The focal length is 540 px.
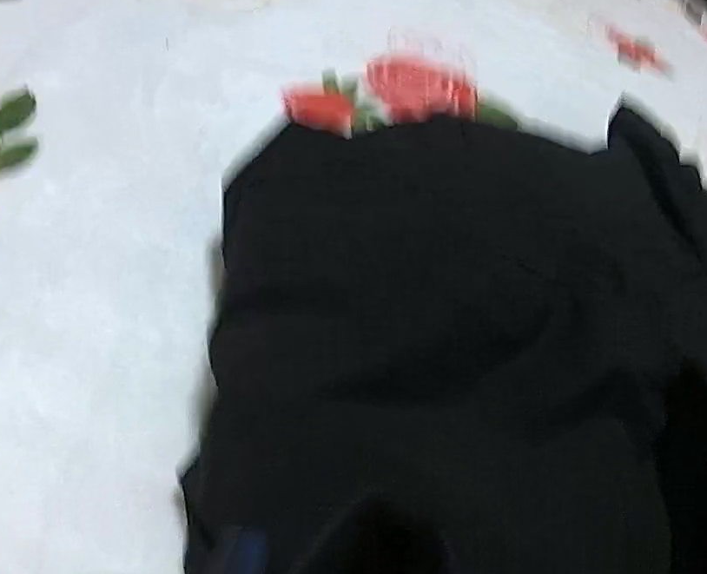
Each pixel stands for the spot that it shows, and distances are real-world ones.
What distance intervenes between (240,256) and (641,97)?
19.47 inches

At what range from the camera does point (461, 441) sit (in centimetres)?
17.3

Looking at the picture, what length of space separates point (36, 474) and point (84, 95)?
0.24 meters

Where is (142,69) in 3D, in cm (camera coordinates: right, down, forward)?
(-14.3, -16.0, 33.4)

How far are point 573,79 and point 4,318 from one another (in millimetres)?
494

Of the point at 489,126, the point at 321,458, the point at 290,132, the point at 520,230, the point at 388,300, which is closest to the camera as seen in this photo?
the point at 321,458

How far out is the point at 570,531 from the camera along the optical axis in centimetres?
16.7

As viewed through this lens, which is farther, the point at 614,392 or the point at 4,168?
the point at 4,168

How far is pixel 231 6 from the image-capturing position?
407mm

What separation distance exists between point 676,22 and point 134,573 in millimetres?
1073

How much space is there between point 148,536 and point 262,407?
0.08 meters

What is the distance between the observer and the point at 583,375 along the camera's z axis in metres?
0.20

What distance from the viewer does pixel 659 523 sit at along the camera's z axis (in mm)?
176

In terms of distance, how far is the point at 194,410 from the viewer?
210 millimetres

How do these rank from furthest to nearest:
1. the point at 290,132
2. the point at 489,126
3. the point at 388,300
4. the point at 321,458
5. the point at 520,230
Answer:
1. the point at 489,126
2. the point at 520,230
3. the point at 290,132
4. the point at 388,300
5. the point at 321,458

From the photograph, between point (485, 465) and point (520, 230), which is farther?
point (520, 230)

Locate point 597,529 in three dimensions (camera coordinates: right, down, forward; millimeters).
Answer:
(92, 86, 169)

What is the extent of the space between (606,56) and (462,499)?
0.56 m

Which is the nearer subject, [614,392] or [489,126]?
[614,392]

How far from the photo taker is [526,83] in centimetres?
42.5

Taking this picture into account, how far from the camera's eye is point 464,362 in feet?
0.61

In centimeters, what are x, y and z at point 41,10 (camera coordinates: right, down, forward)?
(-25.1, -24.8, 35.0)

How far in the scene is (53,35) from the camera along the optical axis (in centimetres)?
33.7
